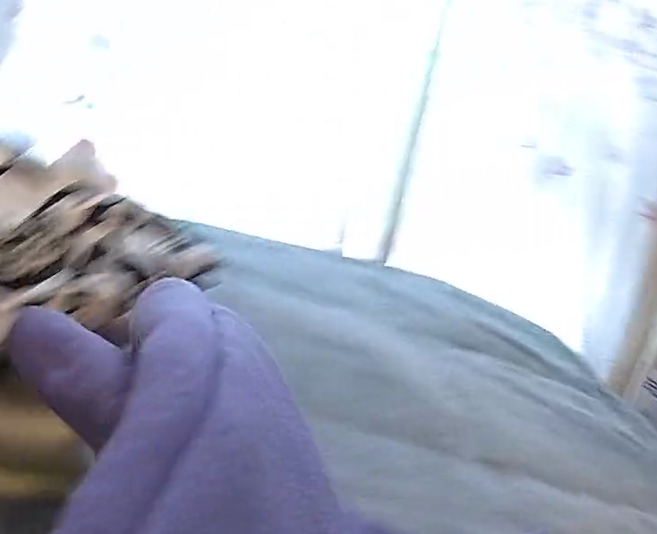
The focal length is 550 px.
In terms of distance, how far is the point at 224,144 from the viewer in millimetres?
1306

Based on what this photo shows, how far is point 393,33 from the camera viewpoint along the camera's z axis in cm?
122.9

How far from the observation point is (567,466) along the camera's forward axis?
60.5cm

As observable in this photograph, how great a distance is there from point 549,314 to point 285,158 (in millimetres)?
764

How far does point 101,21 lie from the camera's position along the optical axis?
4.024ft

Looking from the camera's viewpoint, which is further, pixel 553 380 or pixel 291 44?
pixel 291 44

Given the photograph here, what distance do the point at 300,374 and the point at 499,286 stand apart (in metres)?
0.90

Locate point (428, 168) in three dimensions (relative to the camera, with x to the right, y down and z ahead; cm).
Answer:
(23.6, -24.0, 129.4)

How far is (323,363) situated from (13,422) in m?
0.39

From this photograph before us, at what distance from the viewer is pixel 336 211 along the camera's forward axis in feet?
4.34

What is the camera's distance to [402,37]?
1229mm

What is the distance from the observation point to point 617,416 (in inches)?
34.38

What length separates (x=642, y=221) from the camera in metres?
1.26

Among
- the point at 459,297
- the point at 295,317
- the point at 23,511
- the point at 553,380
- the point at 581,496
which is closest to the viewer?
the point at 23,511

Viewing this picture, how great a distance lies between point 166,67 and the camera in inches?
50.25

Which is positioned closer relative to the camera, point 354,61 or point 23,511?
point 23,511

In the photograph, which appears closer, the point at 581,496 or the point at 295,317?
the point at 581,496

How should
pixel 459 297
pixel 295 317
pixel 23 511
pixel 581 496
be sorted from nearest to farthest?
pixel 23 511 < pixel 581 496 < pixel 295 317 < pixel 459 297

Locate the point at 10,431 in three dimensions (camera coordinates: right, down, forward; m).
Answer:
(-0.191, 0.090, 0.282)

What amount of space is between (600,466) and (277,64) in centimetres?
107.7

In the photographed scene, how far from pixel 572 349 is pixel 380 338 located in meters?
0.68

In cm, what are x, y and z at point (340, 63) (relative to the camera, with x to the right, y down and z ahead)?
(3.8, -48.8, 125.2)

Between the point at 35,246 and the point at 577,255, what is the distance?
1.30 m
